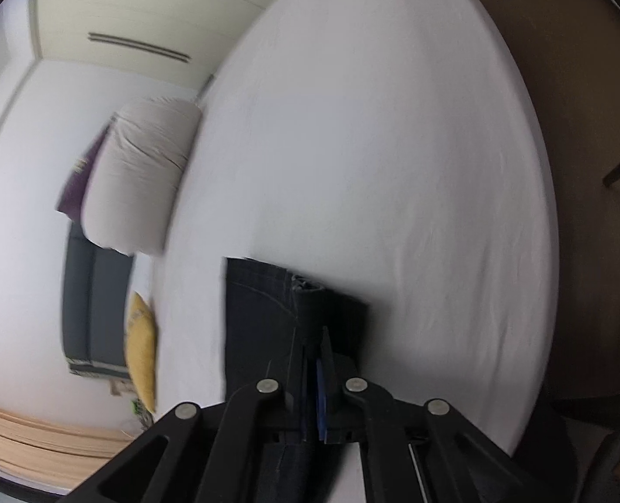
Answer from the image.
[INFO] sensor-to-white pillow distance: 74.8 cm
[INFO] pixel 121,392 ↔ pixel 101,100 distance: 211.1 cm
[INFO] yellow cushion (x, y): 142,347
